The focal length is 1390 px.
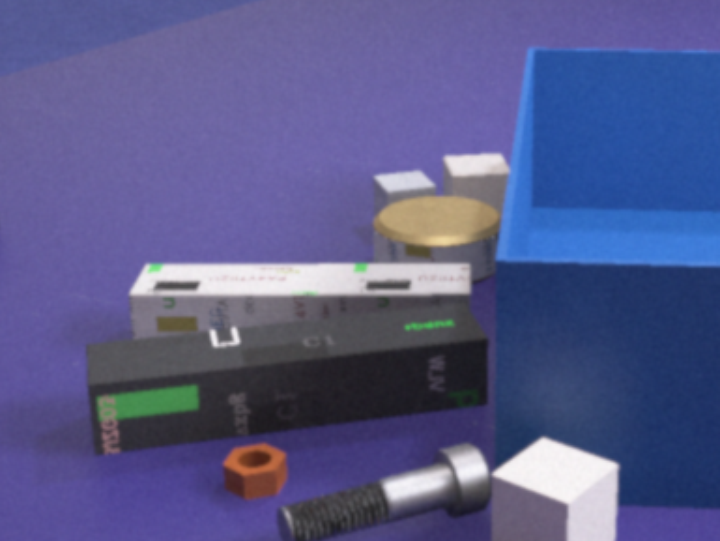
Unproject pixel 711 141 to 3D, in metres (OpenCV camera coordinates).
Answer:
(0.248, -0.091, 0.966)

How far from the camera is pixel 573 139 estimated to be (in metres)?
0.981

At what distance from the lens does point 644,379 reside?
610mm

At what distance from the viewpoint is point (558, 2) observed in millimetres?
1702

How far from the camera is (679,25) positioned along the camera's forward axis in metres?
1.573

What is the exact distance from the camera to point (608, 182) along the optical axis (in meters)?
0.989

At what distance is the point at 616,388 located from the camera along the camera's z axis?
2.014 ft

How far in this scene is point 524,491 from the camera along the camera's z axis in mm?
582

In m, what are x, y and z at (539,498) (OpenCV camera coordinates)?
(0.075, 0.095, 0.578)

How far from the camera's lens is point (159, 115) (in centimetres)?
126.7

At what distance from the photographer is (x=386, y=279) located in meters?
0.799
